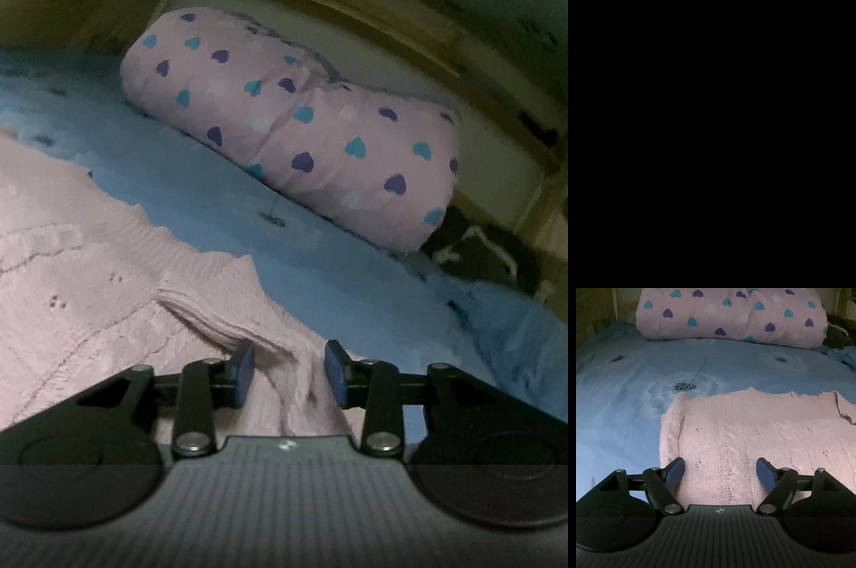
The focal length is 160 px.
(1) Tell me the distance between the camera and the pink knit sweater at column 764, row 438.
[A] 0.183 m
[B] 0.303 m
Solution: A
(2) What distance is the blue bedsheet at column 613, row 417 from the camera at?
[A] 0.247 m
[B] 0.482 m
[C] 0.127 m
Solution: A
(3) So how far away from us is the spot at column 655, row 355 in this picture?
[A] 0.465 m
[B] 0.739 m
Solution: A
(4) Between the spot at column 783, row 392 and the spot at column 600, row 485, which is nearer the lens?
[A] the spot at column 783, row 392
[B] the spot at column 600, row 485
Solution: B
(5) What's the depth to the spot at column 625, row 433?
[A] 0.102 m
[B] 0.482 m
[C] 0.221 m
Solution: C
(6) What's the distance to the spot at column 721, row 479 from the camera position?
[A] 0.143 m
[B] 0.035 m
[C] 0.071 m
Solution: A
